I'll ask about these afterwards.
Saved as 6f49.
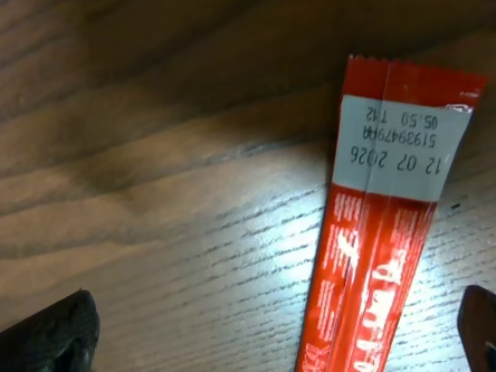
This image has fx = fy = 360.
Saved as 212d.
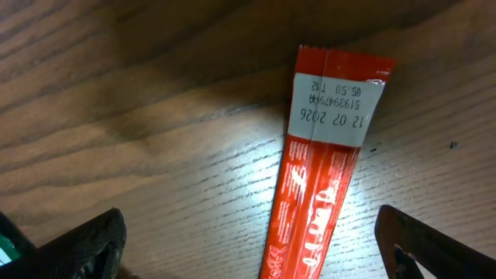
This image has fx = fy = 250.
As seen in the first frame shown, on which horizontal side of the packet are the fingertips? Left
